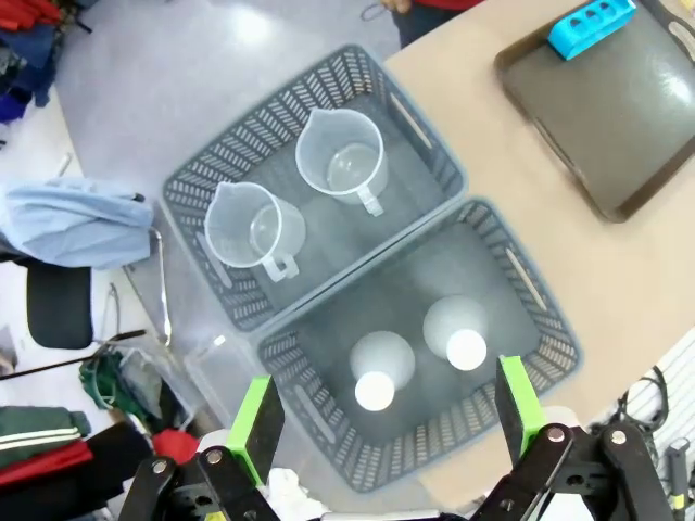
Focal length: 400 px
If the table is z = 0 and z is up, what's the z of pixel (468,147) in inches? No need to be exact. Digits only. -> 0
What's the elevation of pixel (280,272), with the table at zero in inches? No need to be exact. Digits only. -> 1
